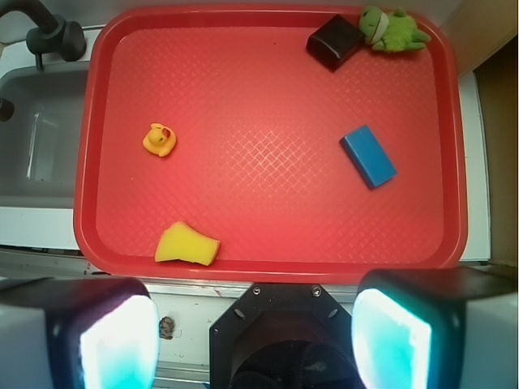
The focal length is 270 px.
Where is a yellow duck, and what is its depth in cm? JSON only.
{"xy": [159, 142], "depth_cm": 27.2}
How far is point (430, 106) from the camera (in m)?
0.290
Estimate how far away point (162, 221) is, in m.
0.287
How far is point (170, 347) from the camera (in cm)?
28.2
